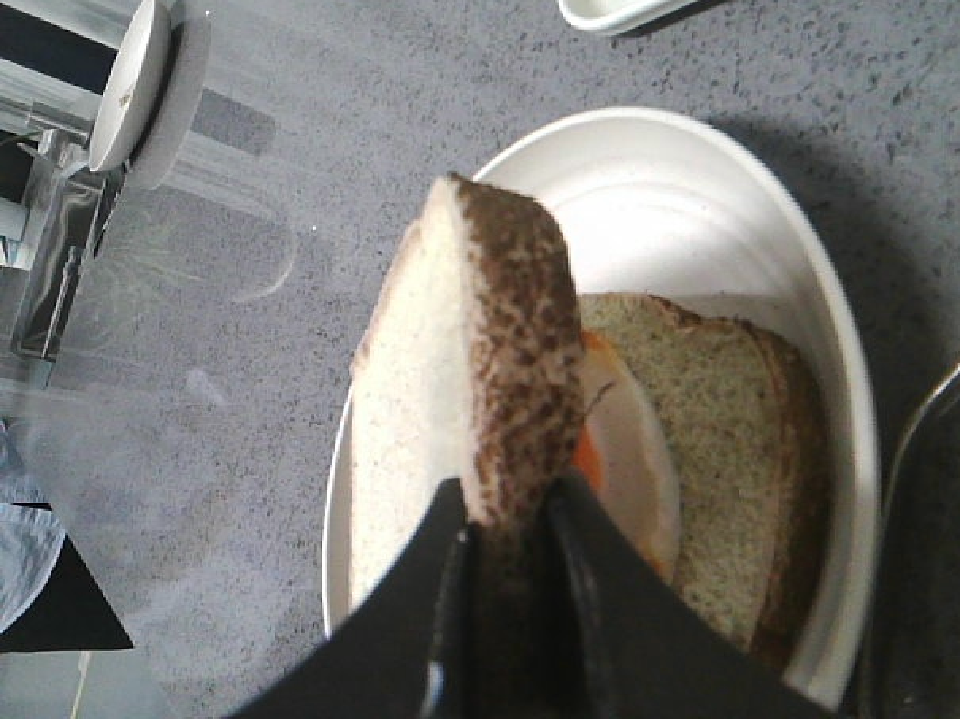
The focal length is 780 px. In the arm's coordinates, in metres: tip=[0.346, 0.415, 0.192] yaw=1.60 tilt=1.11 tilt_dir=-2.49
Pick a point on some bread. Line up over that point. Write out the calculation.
Bread: at (732, 389)
Where the gripper would land: (763, 569)
Gap right in the picture ≈ 0.001 m
Gap up in the picture ≈ 0.036 m
Picture right, in the arm's axes = (cos(yaw), sin(yaw)) = (cos(1.60), sin(1.60)) = (-0.029, 1.000)
Picture up, in the arm's axes = (-sin(yaw), cos(yaw)) = (-1.000, -0.029)
Move = gap right × picture right + gap up × picture up = 0.001 × (-0.029, 1.000) + 0.036 × (-1.000, -0.029) = (-0.036, 0.000) m
Target = tip + move = (0.346, 0.415) + (-0.036, 0.000) = (0.310, 0.415) m
Length of the move = √((-0.036)² + 0.000²) = 0.036 m
Already lined up (within 0.02 m)? 0.036 ≥ 0.02, so no
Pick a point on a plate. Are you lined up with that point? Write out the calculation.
Plate: at (664, 207)
Where the gripper would land: (763, 569)
Gap right in the picture ≈ -0.020 m
Gap up in the picture ≈ 0.099 m
Picture right, in the arm's axes = (cos(yaw), sin(yaw)) = (cos(1.60), sin(1.60)) = (-0.029, 1.000)
Picture up, in the arm's axes = (-sin(yaw), cos(yaw)) = (-1.000, -0.029)
Move = gap right × picture right + gap up × picture up = -0.020 × (-0.029, 1.000) + 0.099 × (-1.000, -0.029) = (-0.098, -0.023) m
Target = tip + move = (0.346, 0.415) + (-0.098, -0.023) = (0.248, 0.392) m
Length of the move = √((-0.098)² + (-0.023)²) = 0.101 m
Lined up (within 0.02 m)? 0.101 ≥ 0.02, so no
